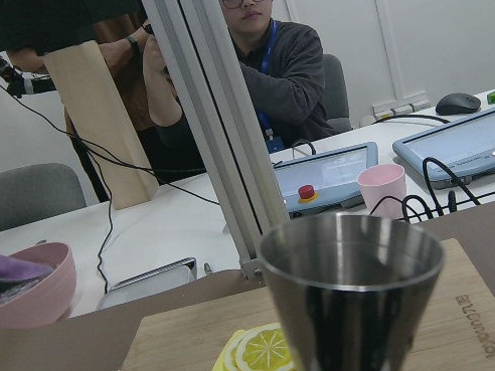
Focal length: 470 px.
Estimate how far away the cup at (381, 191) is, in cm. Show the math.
Real size ≈ 6.8 cm
Opposite edges: (360, 191), (405, 191)
Size in pixels = 405 - 360 = 45 px
Distance = focal length · real size / size in pixels = 470 · 6.8 / 45 = 71.0 cm
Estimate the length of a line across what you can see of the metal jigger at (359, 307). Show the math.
Real size ≈ 3.5 cm
Opposite edges: (276, 307), (425, 307)
Size in pixels = 425 - 276 = 149 px
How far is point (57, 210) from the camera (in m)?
1.272
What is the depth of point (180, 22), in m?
0.419
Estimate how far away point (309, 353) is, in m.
0.110
